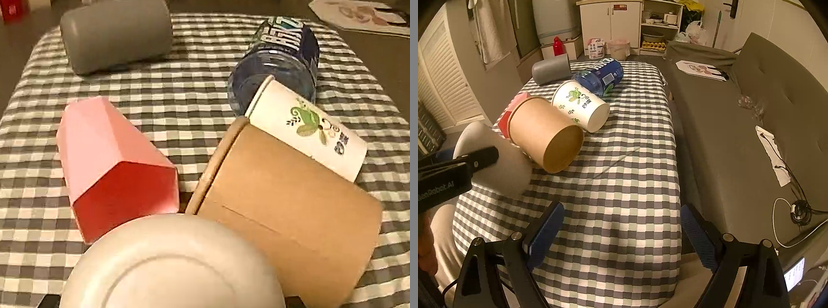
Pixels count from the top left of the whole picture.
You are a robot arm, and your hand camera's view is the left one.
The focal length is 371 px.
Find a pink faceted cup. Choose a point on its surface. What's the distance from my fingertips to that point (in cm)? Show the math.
Where the fingertips would meet: at (170, 302), depth ≈ 13.1 cm
Pink faceted cup: at (113, 168), depth ≈ 18.5 cm
Forward = object depth − fingertip depth = 18.5 − 13.1 = 5.4 cm
Right of the fingertips ≈ -2.9 cm
Down from the fingertips ≈ -5.4 cm
Total distance = √(forward² + right² + down²) = √(5.4² + (-2.9)² + (-5.4)²) = 8.2 cm
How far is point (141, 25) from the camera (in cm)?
32.3
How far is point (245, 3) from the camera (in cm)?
161.3
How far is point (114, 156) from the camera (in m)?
0.188
